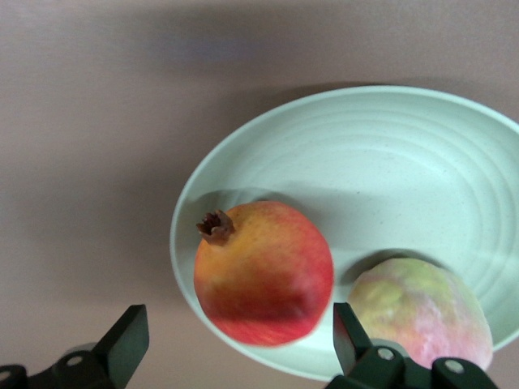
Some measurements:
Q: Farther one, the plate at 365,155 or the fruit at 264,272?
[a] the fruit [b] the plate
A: b
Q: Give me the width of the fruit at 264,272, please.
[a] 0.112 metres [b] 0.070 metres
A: b
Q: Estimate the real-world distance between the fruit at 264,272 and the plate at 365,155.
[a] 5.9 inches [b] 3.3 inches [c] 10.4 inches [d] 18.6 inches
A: b
